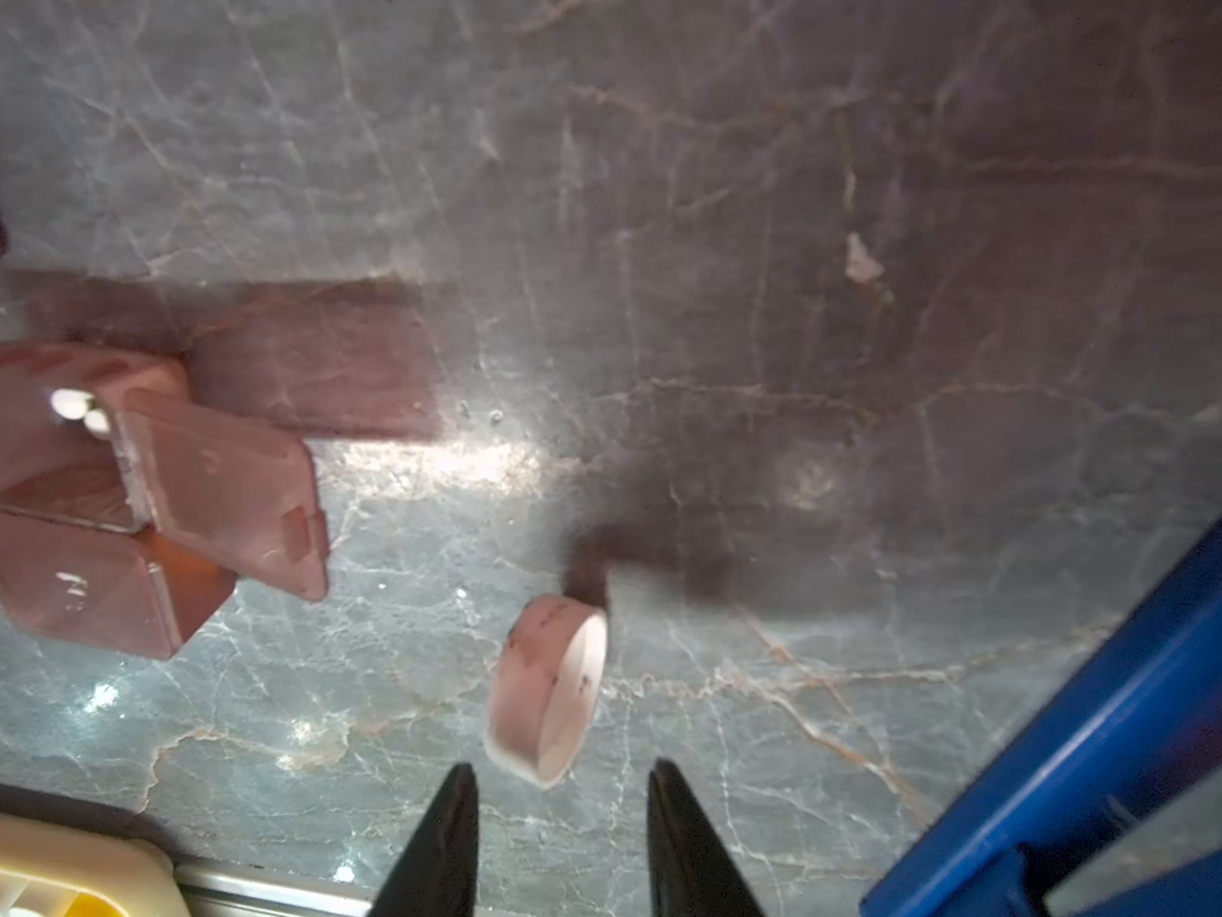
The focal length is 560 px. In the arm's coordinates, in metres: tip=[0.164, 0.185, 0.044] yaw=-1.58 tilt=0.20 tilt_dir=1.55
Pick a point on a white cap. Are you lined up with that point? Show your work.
White cap: pixel (549, 687)
Going straight down, the gripper lands at: (565, 724)
Gap right in the picture ≈ -0.002 m
Gap up in the picture ≈ 0.014 m
Picture right, in the arm's axes = (cos(yaw), sin(yaw)) = (cos(-1.58), sin(-1.58)) = (-0.009, -1.000)
Picture up, in the arm's axes = (-sin(yaw), cos(yaw)) = (1.000, -0.009)
Move = gap right × picture right + gap up × picture up = -0.002 × (-0.009, -1.000) + 0.014 × (1.000, -0.009) = (0.014, 0.002) m
New position = tip + move = (0.164, 0.185) + (0.014, 0.002) = (0.178, 0.187) m
Distance to move = √(0.014² + 0.002²) = 0.014 m
Lined up (within 0.02 m)? 0.014 < 0.02, so yes
